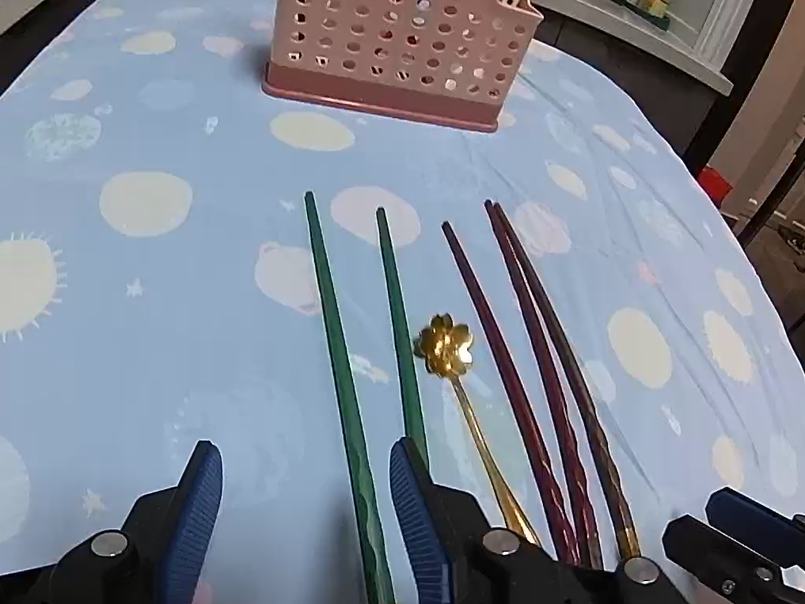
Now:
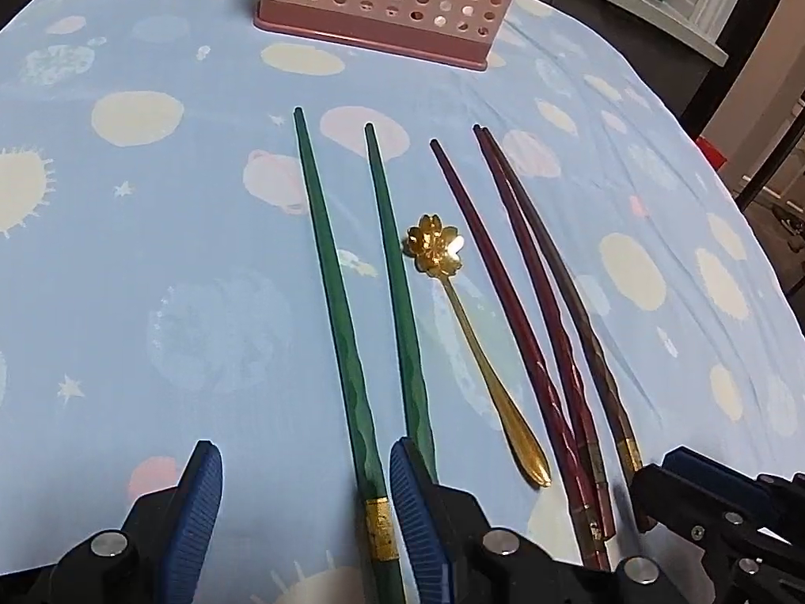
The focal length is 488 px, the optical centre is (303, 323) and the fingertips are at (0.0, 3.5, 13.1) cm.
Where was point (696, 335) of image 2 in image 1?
[701, 406]
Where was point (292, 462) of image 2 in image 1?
[305, 571]
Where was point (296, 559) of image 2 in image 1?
out of view
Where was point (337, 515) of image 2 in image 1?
out of view
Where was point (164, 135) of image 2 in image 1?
[174, 225]
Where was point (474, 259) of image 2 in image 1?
[483, 353]
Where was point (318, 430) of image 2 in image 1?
[330, 537]
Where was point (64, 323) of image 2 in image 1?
[82, 433]
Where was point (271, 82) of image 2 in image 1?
[281, 160]
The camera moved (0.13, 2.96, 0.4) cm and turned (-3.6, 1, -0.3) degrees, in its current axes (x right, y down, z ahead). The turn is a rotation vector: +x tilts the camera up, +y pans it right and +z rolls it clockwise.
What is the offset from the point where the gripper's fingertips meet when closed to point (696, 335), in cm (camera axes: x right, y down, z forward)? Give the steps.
Match in image 1: (701, 406)
Lens distortion: too large to triangulate
Estimated depth ≈ 21.2 cm
Right of the camera ≈ 22.5 cm
Down from the camera ≈ 0.7 cm
Offset = (right, down, depth) - fingertips = (22.5, 0.7, 21.2) - (0.0, 3.5, 13.1) = (22.5, -2.8, 8.1) cm
Between the fingers? no
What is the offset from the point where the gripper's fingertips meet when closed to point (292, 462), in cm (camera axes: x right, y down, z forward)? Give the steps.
Match in image 1: (305, 571)
Lens distortion: too large to triangulate
Estimated depth ≈ 14.6 cm
Right of the camera = (x - centre x) × depth / focal length = (292 - 303) × 14.6 / 488 = -0.3 cm
Down from the camera = (y - centre y) × depth / focal length = (462 - 323) × 14.6 / 488 = 4.2 cm
Offset = (right, down, depth) - fingertips = (-0.3, 4.2, 14.6) - (0.0, 3.5, 13.1) = (-0.3, 0.7, 1.5) cm
Between the fingers? maybe
